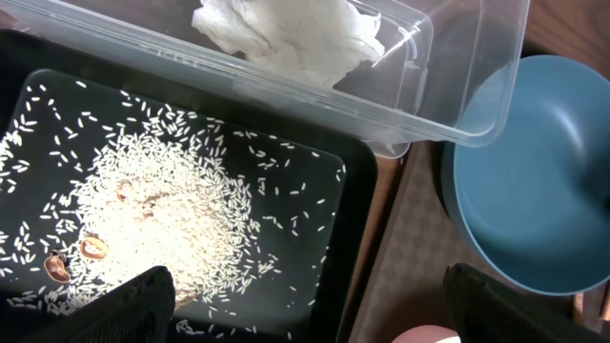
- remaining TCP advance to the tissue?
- 0.184 m.
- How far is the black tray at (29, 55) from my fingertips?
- 0.241 m.
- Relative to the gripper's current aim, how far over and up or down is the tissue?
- Left: 0.002 m; up: 0.061 m.
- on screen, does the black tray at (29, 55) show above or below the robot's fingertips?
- Above.
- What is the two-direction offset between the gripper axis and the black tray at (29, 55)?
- Left: 0.185 m; up: 0.052 m.
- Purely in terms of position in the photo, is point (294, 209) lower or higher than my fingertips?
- Higher.
